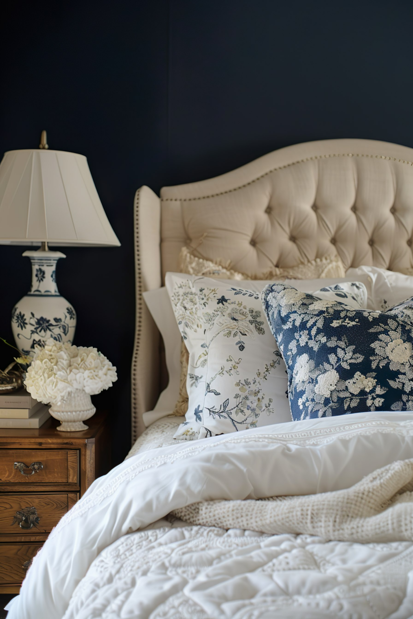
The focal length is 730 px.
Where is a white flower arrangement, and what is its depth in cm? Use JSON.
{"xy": [67, 371], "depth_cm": 231.4}
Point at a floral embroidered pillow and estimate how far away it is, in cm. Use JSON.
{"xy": [232, 355], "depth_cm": 219.3}
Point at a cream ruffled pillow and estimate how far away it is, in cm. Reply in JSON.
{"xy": [228, 273], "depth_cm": 264.8}
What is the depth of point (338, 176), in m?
2.780
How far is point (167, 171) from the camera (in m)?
2.883
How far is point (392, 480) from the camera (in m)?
1.562
